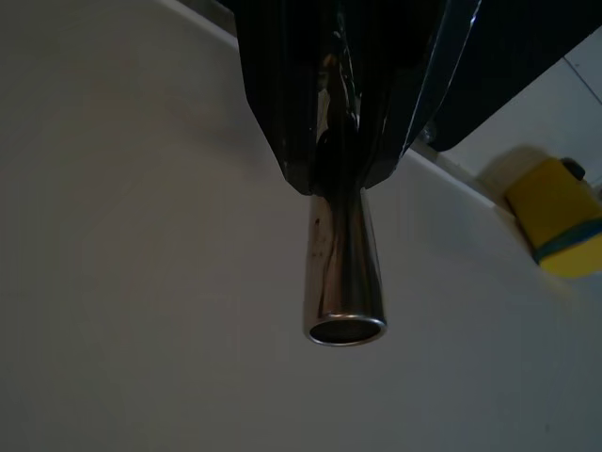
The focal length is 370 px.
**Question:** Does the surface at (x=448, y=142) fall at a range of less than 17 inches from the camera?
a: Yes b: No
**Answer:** b: No

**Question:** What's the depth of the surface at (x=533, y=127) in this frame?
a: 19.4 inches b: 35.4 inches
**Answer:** b: 35.4 inches

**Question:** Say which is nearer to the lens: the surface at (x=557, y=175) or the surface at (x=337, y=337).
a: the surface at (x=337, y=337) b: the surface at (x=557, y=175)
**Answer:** a: the surface at (x=337, y=337)

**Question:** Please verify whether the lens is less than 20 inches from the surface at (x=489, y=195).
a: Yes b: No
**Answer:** b: No

